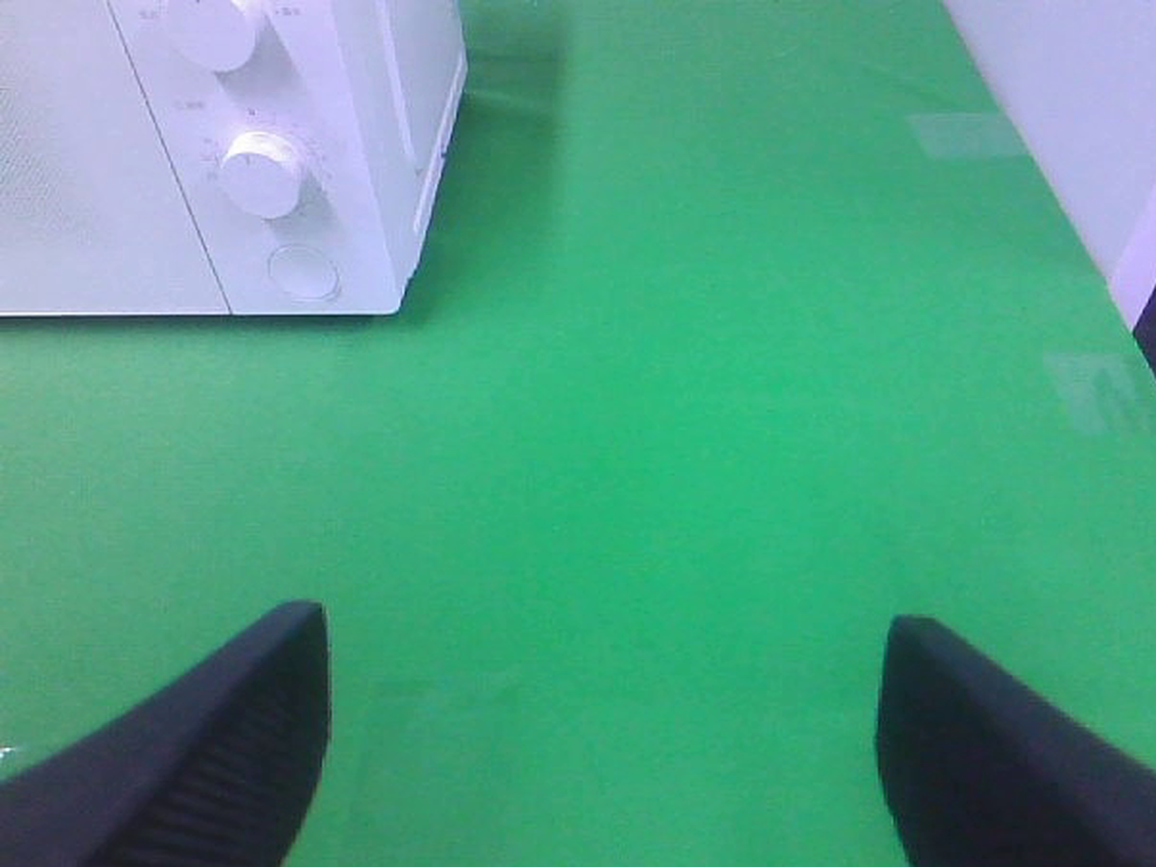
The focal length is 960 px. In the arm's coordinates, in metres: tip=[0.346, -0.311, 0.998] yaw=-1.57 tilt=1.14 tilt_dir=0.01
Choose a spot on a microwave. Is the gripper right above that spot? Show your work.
Microwave: pixel (232, 152)
Going straight down, the gripper lands: below the picture
Error right in the picture ≈ -0.169 m
Error up in the picture ≈ 0.333 m
Picture right, in the arm's axes = (cos(yaw), sin(yaw)) = (cos(-1.57), sin(-1.57)) = (0.001, -1.000)
Picture up, in the arm's axes = (-sin(yaw), cos(yaw)) = (1.000, 0.001)
Move = error right × picture right + error up × picture up = -0.169 × (0.001, -1.000) + 0.333 × (1.000, 0.001) = (0.333, 0.169) m
Target = tip + move = (0.346, -0.311) + (0.333, 0.169) = (0.679, -0.142) m
Length of the move = √(0.333² + 0.169²) = 0.373 m
Lined up (within 0.02 m)? 0.373 ≥ 0.02, so no
